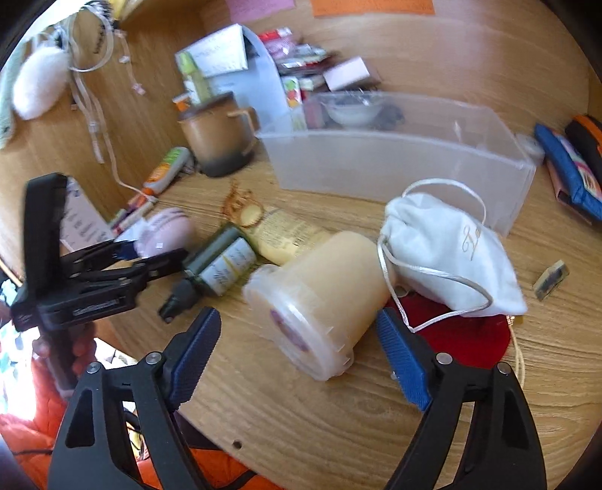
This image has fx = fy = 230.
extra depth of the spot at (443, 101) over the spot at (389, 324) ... 0.115 m
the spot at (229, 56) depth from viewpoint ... 0.227 m
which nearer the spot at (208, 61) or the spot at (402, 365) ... the spot at (402, 365)
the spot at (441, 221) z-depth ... 0.108 m
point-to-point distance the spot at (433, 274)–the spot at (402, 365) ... 0.053 m
